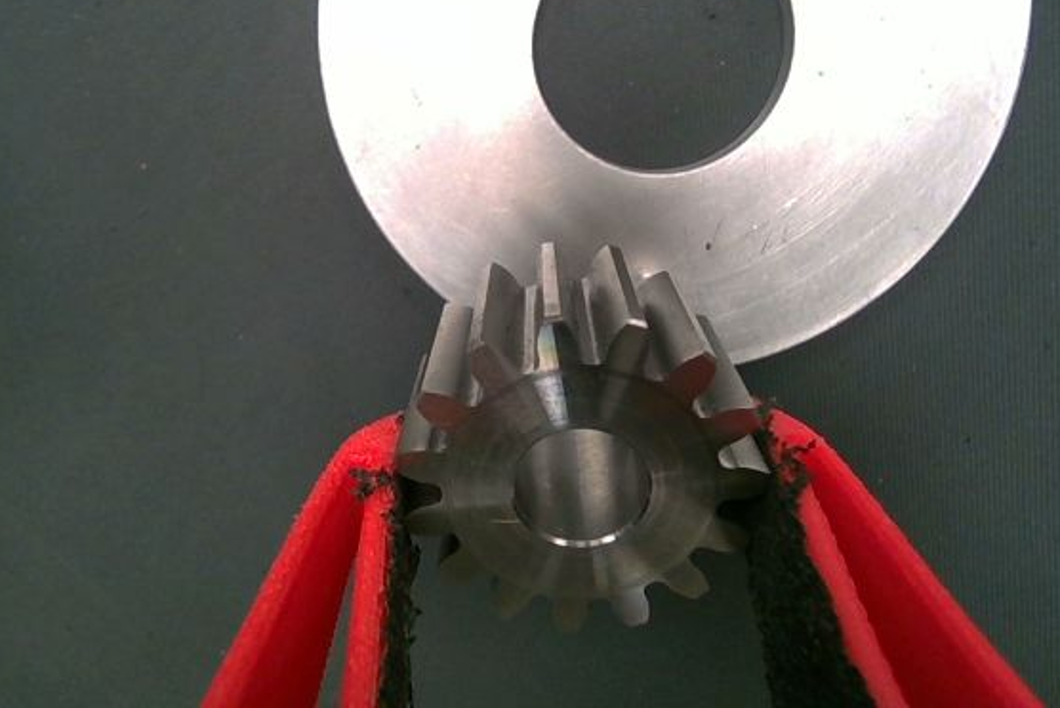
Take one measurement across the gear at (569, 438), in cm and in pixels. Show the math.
Actual size ≈ 4.7 cm
Endpoints: (457, 306), (701, 592)
Size in pixels = √((701 - 457)² + (592 - 306)²) = 376 px
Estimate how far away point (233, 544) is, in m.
0.185
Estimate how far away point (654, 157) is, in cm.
15.3
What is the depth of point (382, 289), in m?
0.165
